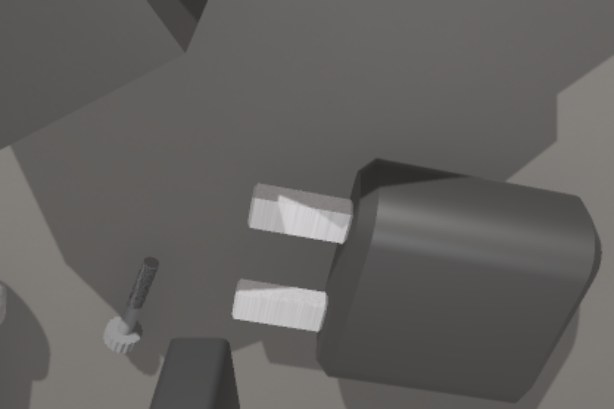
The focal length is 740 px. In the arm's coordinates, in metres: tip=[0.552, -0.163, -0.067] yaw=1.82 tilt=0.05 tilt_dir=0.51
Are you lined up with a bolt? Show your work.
Bolt: at (127, 324)
Where the gripper would land: (431, 335)
Gap right in the picture ~ -0.058 m
Gap up in the picture ~ -0.012 m
Picture right, in the arm's axes = (cos(yaw), sin(yaw)) = (cos(1.82), sin(1.82)) = (-0.247, 0.969)
Picture up, in the arm's axes = (-sin(yaw), cos(yaw)) = (-0.969, -0.247)
Move = gap right * picture right + gap up * picture up = -0.058 * (-0.247, 0.969) + (-0.012) * (-0.969, -0.247) = (0.026, -0.053) m
Target = tip + move = (0.552, -0.163) + (0.026, -0.053) = (0.578, -0.216) m
Distance to move = sqrt(0.026**2 + (-0.053)**2) = 0.059 m
Lined up (within 0.02 m)? 0.059 >= 0.02, so no
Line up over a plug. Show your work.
Plug: at (432, 278)
Where the gripper would land: (431, 335)
Gap right in the picture ~ -0.001 m
Gap up in the picture ~ 0.014 m
Picture right, in the arm's axes = (cos(yaw), sin(yaw)) = (cos(1.82), sin(1.82)) = (-0.247, 0.969)
Picture up, in the arm's axes = (-sin(yaw), cos(yaw)) = (-0.969, -0.247)
Move = gap right * picture right + gap up * picture up = -0.001 * (-0.247, 0.969) + 0.014 * (-0.969, -0.247) = (-0.013, -0.004) m
Target = tip + move = (0.552, -0.163) + (-0.013, -0.004) = (0.539, -0.167) m
Distance to move = sqrt((-0.013)**2 + (-0.004)**2) = 0.014 m
Lined up to begin with (within 0.02 m)? 0.014 < 0.02, so yes
